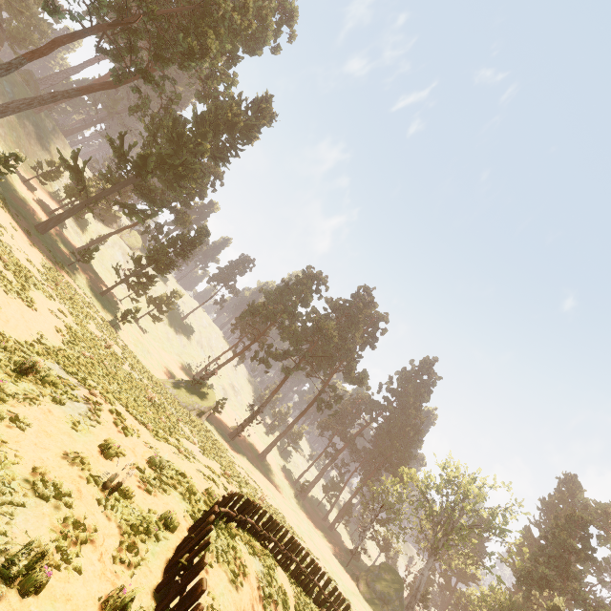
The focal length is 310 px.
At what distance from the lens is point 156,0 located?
1086 inches

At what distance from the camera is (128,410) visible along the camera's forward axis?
13320 mm

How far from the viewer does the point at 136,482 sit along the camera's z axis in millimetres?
9117

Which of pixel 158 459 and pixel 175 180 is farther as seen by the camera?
pixel 175 180

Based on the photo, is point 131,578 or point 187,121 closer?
point 131,578

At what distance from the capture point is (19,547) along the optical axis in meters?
4.84

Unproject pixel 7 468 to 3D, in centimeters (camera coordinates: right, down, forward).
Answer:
(-597, 326, 611)

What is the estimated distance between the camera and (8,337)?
456 inches

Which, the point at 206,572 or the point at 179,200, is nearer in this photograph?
the point at 206,572

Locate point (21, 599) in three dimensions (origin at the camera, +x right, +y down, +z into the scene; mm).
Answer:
(-4064, 4200, 4371)

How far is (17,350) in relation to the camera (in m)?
11.4

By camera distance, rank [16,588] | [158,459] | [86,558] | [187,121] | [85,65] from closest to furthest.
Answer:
[16,588], [86,558], [158,459], [187,121], [85,65]

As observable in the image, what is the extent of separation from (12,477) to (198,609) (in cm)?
438

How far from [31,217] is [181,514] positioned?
37990 millimetres

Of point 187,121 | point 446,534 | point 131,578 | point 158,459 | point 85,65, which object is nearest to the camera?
point 131,578

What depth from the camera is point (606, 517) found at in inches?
2026

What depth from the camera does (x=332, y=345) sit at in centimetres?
5094

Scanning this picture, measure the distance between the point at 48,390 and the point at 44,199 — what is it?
48.6 m

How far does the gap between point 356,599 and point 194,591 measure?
37780mm

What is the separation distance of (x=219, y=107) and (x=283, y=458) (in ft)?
229

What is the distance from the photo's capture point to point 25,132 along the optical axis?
51.7 metres

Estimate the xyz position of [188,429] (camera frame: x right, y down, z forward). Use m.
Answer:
(-10.70, 11.31, 27.95)

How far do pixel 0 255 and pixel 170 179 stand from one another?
83.5 feet
